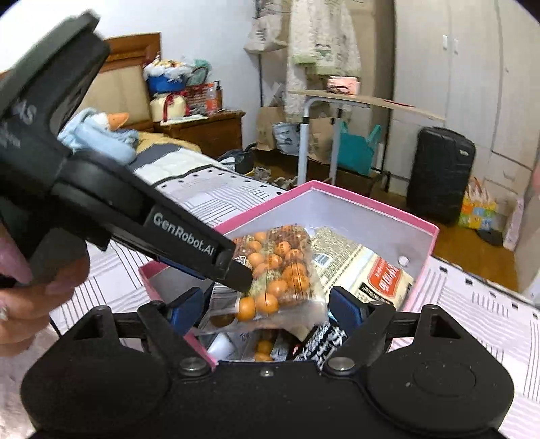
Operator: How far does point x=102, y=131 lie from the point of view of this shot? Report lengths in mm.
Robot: 737 millimetres.
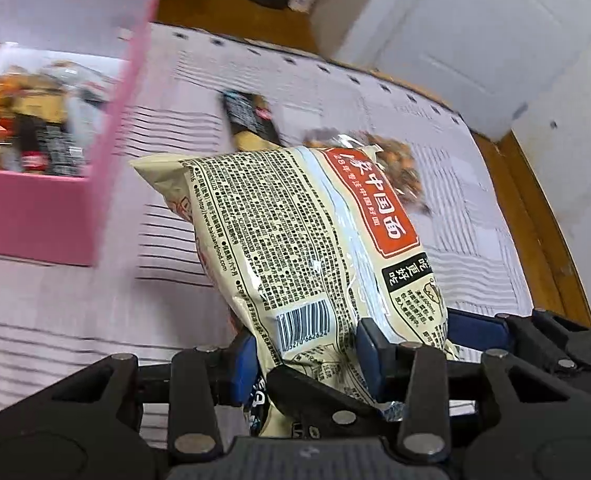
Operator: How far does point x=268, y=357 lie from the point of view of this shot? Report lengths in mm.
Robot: 141 millimetres.
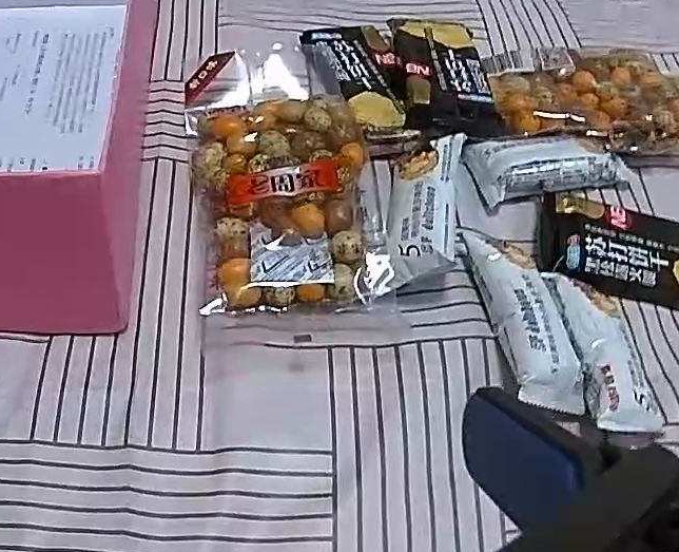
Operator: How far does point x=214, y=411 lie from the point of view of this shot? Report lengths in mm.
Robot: 350 millimetres.
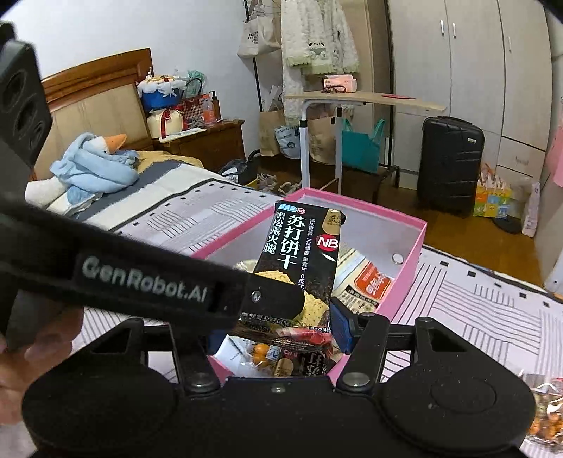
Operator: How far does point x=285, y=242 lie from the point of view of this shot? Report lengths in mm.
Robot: 165 millimetres.
